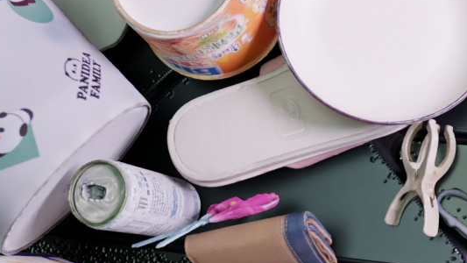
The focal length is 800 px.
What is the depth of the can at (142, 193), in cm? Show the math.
Opposite edges: (68, 190), (201, 206)
Real size across the view ≈ 11.9 cm
Size in pixels = sqrt((201 - 68)^2 + (206 - 190)^2) = 134 px
Depth = focal length * real size / size in pixels = 800 * 11.9 / 134 = 71.0 cm
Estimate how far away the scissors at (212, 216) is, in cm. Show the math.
Opposite edges: (132, 245), (276, 194)
Real size across the view ≈ 13.6 cm
Size in pixels = sqrt((276 - 132)^2 + (245 - 194)^2) = 153 px
Depth = focal length * real size / size in pixels = 800 * 13.6 / 153 = 71.1 cm
